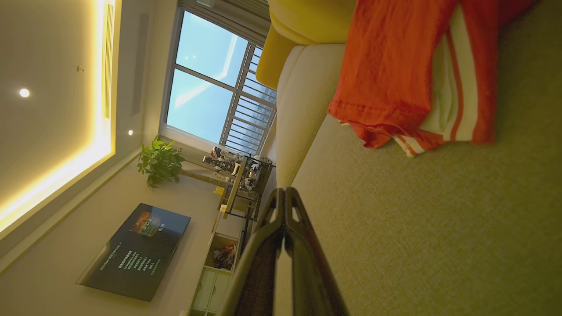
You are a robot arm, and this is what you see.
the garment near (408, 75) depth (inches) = 6.3
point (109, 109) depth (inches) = 116.3
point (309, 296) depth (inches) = 2.2
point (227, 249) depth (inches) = 111.4
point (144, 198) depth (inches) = 125.2
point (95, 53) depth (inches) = 99.8
